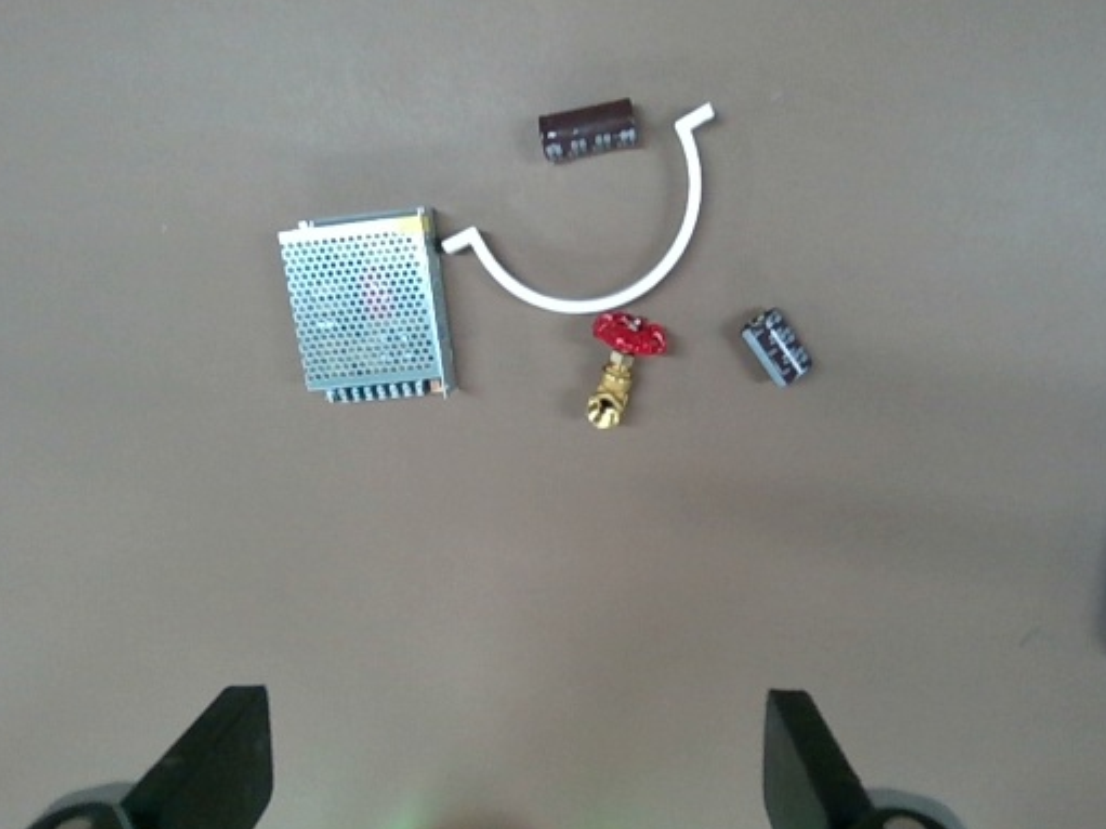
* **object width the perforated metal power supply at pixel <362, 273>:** 10cm
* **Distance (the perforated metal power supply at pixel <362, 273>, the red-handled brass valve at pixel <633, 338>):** 19cm
